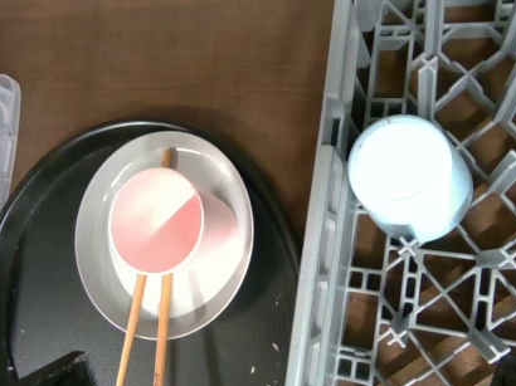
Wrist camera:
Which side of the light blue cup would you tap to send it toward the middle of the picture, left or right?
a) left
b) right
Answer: b) right
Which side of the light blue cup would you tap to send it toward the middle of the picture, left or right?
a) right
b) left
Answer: a) right
